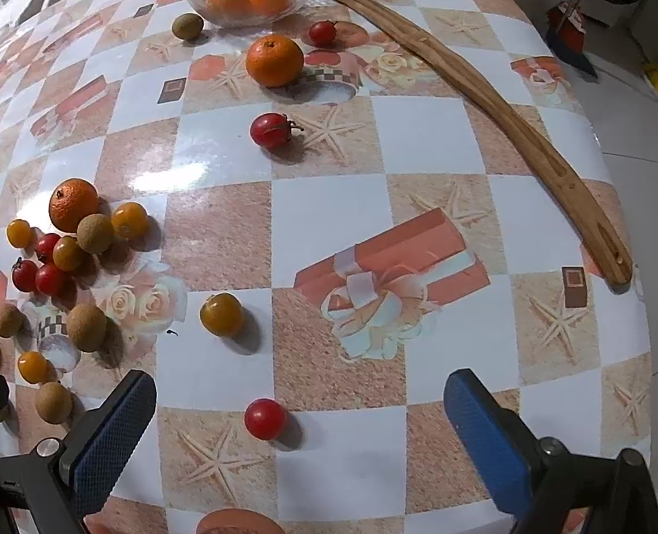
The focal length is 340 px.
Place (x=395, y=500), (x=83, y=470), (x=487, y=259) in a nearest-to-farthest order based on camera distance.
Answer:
1. (x=83, y=470)
2. (x=395, y=500)
3. (x=487, y=259)

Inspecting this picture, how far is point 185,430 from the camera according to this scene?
0.508ft

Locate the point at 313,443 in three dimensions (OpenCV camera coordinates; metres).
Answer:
(-0.006, 0.087, 0.154)

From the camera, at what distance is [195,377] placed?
0.163m

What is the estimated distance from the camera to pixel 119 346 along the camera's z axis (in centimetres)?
16.6

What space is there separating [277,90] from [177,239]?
0.121m

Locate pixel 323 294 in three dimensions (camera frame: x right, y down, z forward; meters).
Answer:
(-0.003, 0.014, 0.174)

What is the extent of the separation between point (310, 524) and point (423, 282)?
141mm

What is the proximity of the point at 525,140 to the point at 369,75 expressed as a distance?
11.5 cm

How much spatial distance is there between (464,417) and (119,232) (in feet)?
0.632

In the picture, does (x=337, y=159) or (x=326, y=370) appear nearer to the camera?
(x=326, y=370)

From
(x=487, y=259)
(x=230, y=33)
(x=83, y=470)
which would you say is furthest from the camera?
(x=230, y=33)

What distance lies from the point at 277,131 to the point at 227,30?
0.485ft

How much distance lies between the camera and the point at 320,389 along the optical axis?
0.161 metres

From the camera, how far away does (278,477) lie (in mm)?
149

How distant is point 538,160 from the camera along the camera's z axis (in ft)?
0.598

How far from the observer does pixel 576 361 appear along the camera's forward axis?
0.525ft

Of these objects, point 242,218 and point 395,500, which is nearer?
point 395,500

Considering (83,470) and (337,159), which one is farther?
(337,159)

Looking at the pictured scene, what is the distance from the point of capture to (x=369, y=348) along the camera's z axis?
0.167 meters

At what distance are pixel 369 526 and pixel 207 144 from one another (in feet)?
0.801

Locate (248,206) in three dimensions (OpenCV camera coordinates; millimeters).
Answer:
(-45, -34, 188)

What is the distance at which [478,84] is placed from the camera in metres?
0.199
